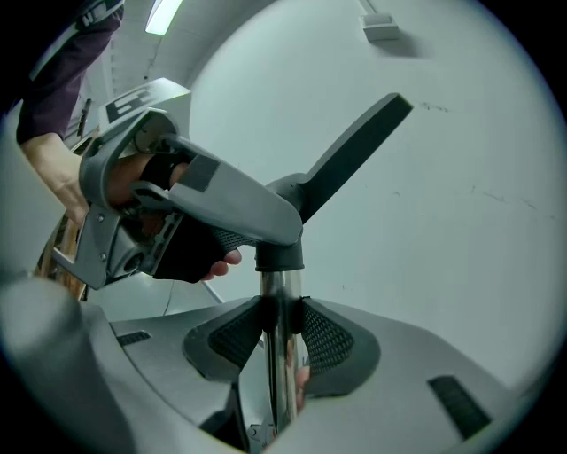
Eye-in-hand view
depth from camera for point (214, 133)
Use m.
0.595 metres

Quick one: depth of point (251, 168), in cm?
44.7 centimetres

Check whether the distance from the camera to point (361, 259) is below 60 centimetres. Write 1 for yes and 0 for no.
1

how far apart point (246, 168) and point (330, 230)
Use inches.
14.5 inches

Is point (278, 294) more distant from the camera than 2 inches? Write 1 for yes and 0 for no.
1

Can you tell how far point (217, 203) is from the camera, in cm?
6.4 centimetres

